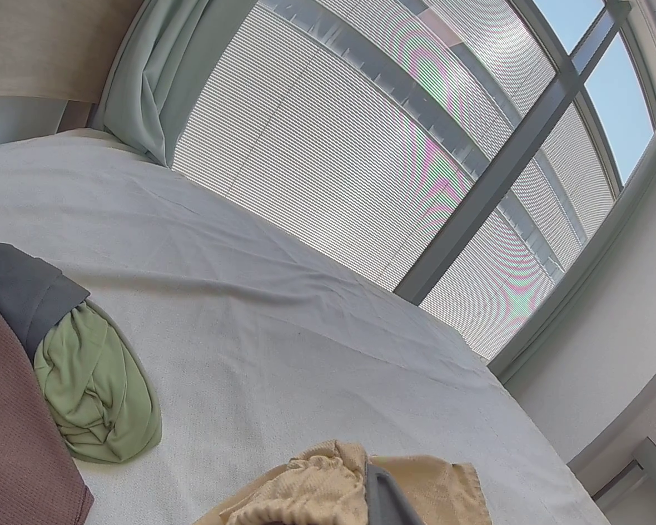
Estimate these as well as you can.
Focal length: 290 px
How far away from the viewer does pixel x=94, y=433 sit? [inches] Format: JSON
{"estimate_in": 6.2}
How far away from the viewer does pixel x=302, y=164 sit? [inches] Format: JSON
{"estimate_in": 45.6}
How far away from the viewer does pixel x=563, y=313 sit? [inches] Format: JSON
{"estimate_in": 62.2}
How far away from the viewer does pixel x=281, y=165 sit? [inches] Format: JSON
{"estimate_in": 44.8}
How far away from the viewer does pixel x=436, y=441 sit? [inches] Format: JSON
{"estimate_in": 16.4}
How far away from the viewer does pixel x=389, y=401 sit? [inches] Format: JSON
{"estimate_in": 18.0}
